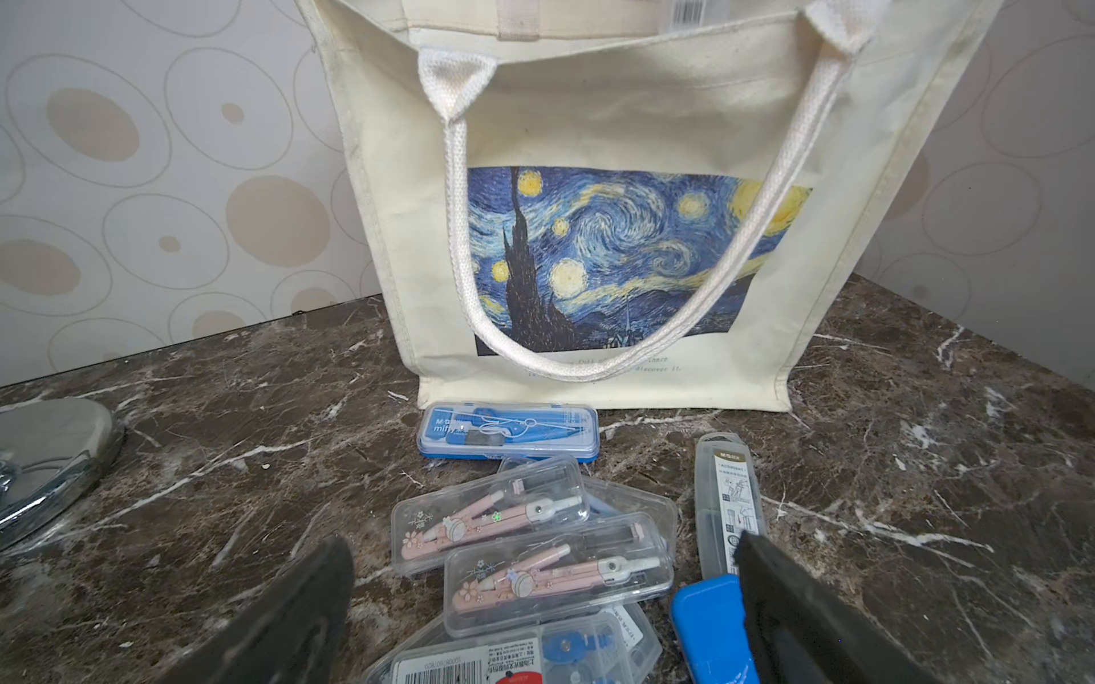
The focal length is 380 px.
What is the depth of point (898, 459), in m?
0.33
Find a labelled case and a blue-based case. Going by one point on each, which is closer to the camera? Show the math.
Labelled case: pixel (522, 500), depth: about 26.9 cm
Blue-based case: pixel (477, 431), depth: about 33.6 cm
Comparison: 26.9 < 33.6
Closer to the camera: labelled case
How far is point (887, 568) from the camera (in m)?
0.27
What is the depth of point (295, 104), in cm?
41.2
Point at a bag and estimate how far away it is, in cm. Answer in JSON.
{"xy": [625, 193], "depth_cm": 26.0}
